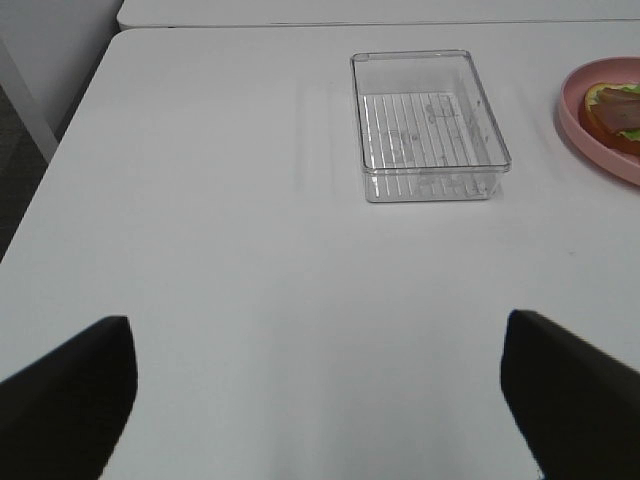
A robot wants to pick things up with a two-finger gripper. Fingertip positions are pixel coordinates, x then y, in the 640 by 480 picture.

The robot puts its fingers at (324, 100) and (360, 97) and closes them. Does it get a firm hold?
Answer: No

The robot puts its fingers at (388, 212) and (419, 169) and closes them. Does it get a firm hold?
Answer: Yes

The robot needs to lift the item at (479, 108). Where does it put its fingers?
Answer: [[345, 133], [369, 133]]

